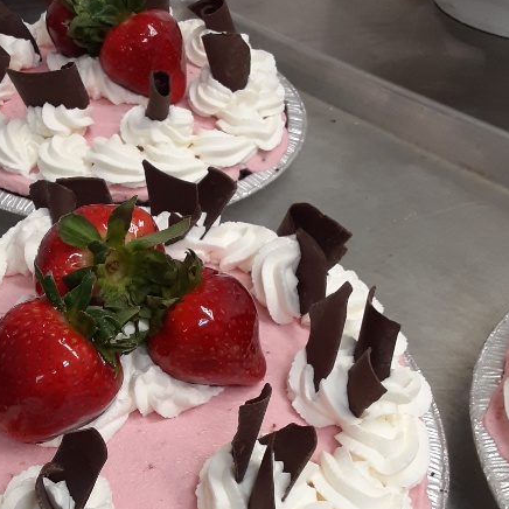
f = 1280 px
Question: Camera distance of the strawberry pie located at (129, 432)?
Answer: About 479 mm.

